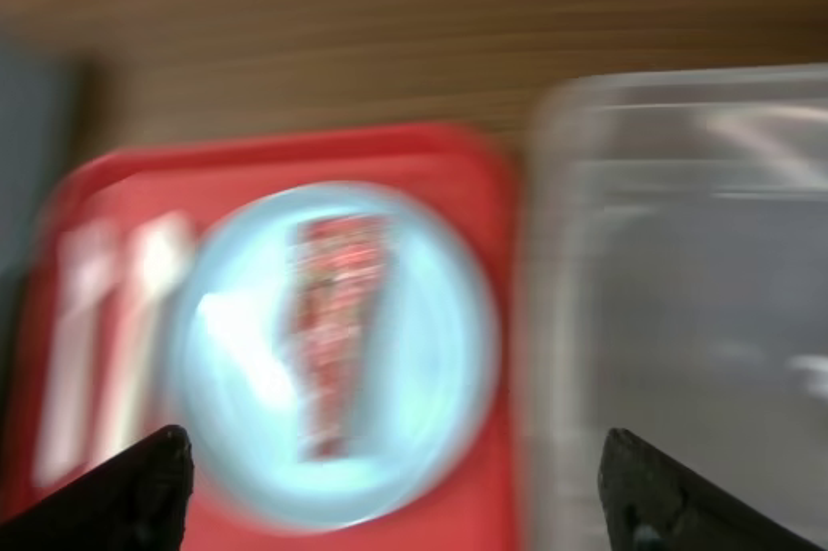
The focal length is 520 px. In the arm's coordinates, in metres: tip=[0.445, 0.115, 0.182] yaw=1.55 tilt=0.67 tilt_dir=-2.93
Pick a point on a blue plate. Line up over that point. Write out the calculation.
Blue plate: pixel (425, 385)
Where the gripper would land: (459, 405)
Gap right in the image ≈ -0.017 m
Gap up in the image ≈ 0.010 m
Image right, in the arm's axes = (cos(yaw), sin(yaw)) = (cos(1.55), sin(1.55)) = (0.021, 1.000)
Image up, in the arm's axes = (-sin(yaw), cos(yaw)) = (-1.000, 0.021)
Move = gap right * image right + gap up * image up = -0.017 * (0.021, 1.000) + 0.010 * (-1.000, 0.021) = (-0.010, -0.017) m
Goal = tip + move = (0.445, 0.115) + (-0.010, -0.017) = (0.435, 0.098) m
Length of the move = sqrt((-0.010)^2 + (-0.017)^2) = 0.01972 m
Lined up to begin with (within 0.02 m)? 0.01972 < 0.02, so yes
